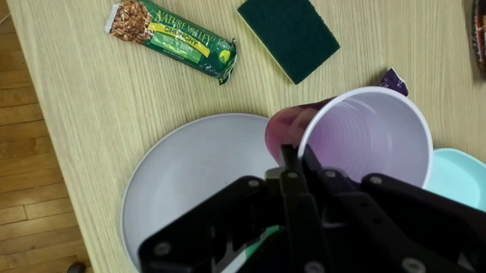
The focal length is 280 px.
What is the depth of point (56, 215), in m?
1.057
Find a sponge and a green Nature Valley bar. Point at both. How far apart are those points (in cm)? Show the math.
Sponge: at (290, 40), depth ≈ 31.6 cm
Green Nature Valley bar: at (174, 38), depth ≈ 29.0 cm
Difference in the image plane ≈ 12.6 cm
Depth difference = 31.6 − 29.0 = 2.6 cm
Total distance = √(difference in the image plane² + depth difference²) = √(12.6² + 2.6²) = 12.9 cm
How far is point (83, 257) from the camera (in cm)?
110.0
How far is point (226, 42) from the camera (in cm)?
30.5
